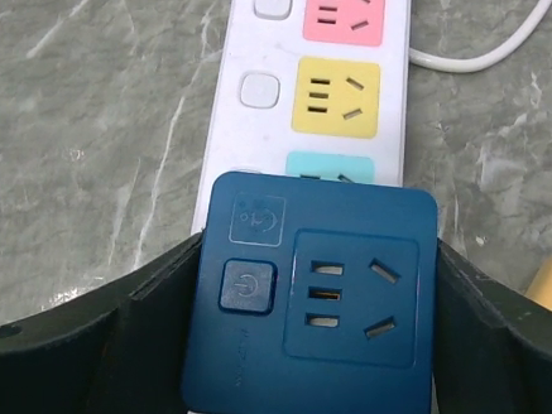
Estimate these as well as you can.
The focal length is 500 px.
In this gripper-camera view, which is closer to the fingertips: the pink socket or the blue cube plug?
blue cube plug

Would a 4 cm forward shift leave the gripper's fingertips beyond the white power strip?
No

